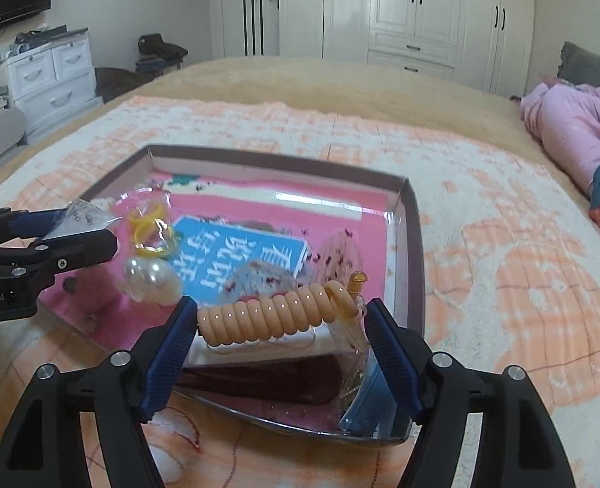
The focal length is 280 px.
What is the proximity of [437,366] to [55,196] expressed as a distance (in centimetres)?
42.8

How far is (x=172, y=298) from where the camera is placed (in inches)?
6.75

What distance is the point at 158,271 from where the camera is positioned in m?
0.16

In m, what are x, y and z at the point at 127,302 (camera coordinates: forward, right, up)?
(0.179, -0.127, -0.045)

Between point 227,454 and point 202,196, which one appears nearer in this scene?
point 227,454

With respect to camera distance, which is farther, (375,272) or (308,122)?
(308,122)

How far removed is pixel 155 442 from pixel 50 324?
0.13 metres

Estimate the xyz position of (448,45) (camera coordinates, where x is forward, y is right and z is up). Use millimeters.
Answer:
(1711, 1310, 1649)

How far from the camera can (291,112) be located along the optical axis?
0.46m

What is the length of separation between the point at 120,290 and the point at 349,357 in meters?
0.17

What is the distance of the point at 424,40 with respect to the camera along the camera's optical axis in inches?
69.05

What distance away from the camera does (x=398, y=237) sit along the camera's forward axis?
0.24m

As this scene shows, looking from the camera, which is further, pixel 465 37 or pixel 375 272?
pixel 465 37

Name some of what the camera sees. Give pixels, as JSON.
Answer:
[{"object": "coil tie", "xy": [270, 315]}]

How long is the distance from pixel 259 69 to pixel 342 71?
0.32 metres

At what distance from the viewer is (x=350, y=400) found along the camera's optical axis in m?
0.12

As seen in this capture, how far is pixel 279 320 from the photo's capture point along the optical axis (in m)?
0.11

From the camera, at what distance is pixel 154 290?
0.16m
